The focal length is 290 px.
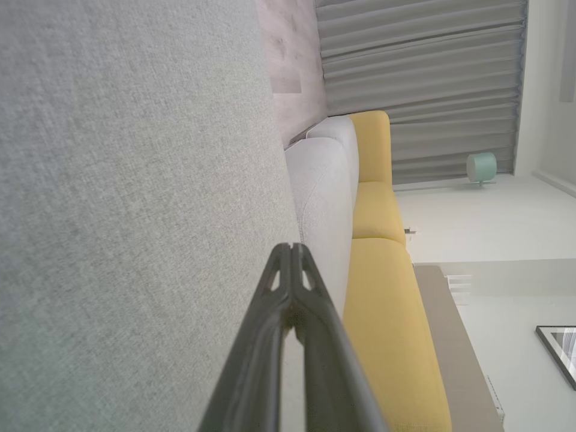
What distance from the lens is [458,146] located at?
10.965 ft

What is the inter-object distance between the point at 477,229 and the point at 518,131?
5.450ft

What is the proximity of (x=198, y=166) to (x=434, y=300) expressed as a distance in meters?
1.687

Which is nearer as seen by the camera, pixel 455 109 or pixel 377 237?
pixel 377 237

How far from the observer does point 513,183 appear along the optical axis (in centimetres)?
305.4

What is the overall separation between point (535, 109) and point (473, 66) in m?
0.781

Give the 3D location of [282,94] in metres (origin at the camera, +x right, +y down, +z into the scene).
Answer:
(-0.034, -0.702, 1.723)

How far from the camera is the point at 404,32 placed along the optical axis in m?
3.065

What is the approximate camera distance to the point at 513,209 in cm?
245.4

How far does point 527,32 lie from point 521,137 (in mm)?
999

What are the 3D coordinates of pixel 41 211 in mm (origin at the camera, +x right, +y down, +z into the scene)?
(-94, -2, 109)

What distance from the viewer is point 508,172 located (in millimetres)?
3324

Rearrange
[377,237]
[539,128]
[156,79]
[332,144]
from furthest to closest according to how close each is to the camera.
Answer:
[539,128]
[377,237]
[332,144]
[156,79]

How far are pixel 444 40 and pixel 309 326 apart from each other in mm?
3808

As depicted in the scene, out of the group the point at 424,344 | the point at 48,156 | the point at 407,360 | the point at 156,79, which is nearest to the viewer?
the point at 48,156

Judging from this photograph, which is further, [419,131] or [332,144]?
[419,131]

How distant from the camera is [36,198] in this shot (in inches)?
4.24

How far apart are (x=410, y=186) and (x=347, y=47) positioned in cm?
169.8

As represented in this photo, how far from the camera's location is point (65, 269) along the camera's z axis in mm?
115

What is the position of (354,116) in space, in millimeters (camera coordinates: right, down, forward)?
(615, -921, 2740)

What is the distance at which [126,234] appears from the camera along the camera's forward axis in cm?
14.3

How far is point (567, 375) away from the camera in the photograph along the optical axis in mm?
1279
